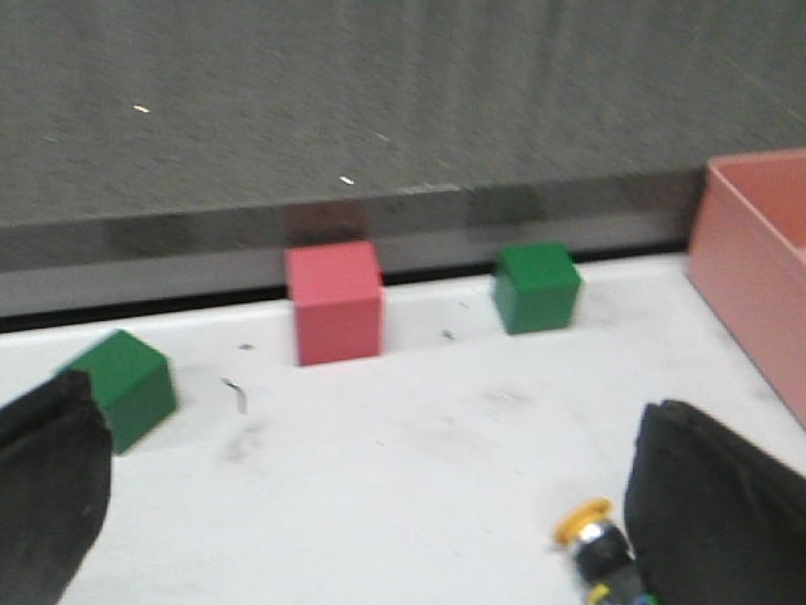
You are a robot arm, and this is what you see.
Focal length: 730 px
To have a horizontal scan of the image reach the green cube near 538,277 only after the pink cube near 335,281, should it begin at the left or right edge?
Left
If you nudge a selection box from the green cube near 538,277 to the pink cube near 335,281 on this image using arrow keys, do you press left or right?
Left
